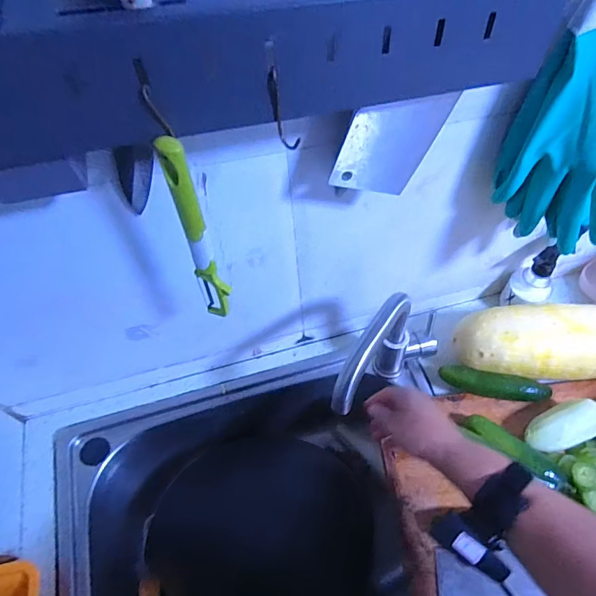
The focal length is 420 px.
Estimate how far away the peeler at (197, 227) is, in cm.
34.5
